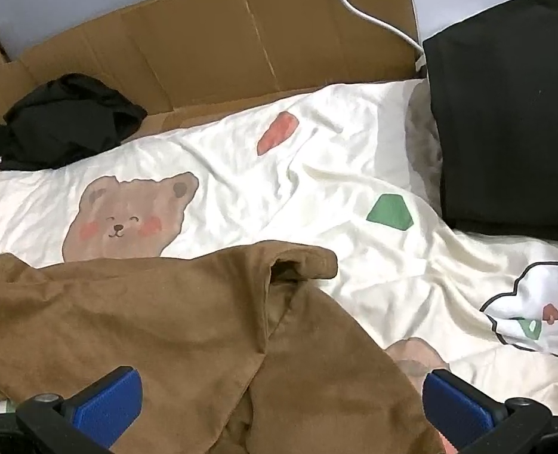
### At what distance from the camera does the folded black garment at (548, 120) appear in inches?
14.8 in

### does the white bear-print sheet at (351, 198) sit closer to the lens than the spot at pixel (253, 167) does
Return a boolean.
true

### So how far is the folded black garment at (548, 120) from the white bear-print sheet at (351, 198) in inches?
9.4 in

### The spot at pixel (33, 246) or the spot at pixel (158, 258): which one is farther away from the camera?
the spot at pixel (33, 246)

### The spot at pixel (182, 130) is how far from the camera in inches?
27.7 in

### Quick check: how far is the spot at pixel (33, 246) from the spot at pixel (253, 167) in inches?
14.9 in

